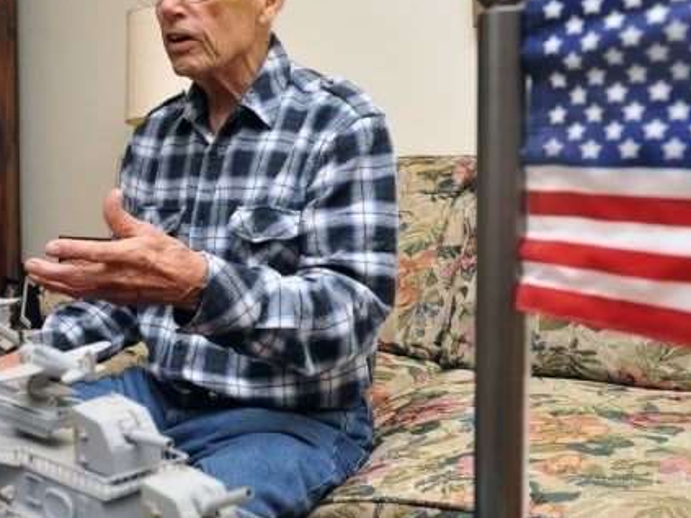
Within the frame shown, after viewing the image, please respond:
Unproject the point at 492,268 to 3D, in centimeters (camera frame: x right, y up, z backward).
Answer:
(12, -1, -73)

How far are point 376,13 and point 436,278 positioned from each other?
1161 mm

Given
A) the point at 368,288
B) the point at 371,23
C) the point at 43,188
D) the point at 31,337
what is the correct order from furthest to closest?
the point at 43,188, the point at 371,23, the point at 31,337, the point at 368,288

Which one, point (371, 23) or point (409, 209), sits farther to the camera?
point (371, 23)

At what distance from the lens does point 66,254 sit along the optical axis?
954 millimetres

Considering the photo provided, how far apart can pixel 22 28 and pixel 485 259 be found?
11.7 ft

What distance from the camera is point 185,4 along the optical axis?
1399 millimetres

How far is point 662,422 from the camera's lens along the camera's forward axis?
5.38ft

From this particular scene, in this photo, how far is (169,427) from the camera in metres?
1.36

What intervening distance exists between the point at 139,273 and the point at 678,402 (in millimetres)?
1242

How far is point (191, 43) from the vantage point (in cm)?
141

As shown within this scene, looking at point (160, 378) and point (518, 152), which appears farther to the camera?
point (160, 378)

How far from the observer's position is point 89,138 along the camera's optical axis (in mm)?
3706

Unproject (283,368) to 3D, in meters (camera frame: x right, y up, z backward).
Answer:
(-0.09, -0.16, -1.27)

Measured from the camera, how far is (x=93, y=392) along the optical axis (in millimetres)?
1402

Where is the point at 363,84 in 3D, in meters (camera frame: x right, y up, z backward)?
(0.06, 0.59, -3.01)

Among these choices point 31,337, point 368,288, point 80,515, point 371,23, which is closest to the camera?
point 80,515

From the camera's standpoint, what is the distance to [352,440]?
1.41 meters

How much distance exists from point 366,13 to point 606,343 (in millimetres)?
1517

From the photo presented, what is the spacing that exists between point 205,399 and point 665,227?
837 millimetres

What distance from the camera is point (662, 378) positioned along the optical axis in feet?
6.29

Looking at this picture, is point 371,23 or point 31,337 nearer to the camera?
point 31,337

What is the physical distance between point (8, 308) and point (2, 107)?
2.41m
